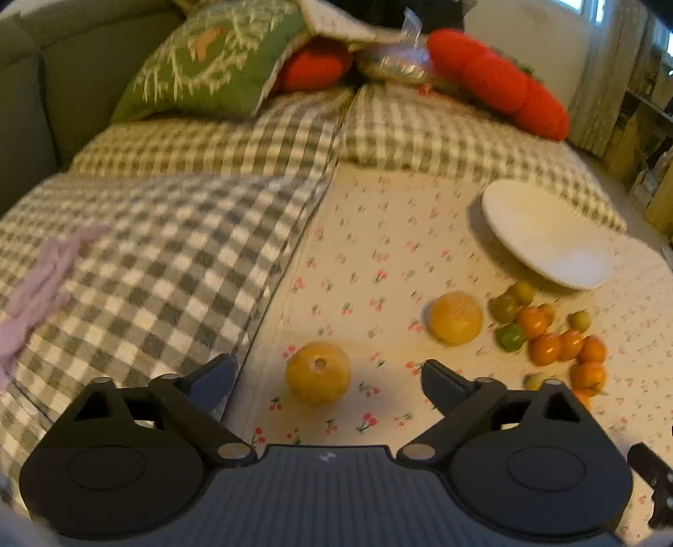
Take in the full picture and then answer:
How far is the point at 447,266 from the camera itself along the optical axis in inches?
13.32

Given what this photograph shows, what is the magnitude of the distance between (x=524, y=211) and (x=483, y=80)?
26.6 centimetres

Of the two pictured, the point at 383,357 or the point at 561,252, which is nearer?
the point at 383,357

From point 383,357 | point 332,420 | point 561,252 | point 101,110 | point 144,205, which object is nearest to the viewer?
point 332,420

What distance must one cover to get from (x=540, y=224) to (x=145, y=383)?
0.509 meters

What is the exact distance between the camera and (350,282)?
32.3 cm

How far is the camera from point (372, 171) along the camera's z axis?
45.0 cm

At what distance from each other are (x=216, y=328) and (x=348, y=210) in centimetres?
23.3

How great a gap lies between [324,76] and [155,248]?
471 millimetres

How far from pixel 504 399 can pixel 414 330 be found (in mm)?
208

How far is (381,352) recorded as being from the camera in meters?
0.273

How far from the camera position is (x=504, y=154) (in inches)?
16.71

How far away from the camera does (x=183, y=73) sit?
37.4 centimetres

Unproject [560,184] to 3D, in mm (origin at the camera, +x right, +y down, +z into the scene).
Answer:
(409, -181, 415)

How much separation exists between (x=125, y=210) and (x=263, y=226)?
6.48 inches

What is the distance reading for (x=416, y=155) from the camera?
1.438 ft

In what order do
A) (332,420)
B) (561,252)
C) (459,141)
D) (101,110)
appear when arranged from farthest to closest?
(101,110)
(459,141)
(561,252)
(332,420)

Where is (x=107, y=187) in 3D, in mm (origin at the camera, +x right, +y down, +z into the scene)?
(-310, -142, 346)

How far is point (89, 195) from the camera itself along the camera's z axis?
333mm

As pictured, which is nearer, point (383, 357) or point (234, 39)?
point (383, 357)

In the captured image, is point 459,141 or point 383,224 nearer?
point 383,224

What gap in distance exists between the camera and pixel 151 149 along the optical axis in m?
0.427

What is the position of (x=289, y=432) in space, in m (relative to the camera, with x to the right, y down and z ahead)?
(-0.030, 0.113, 0.227)
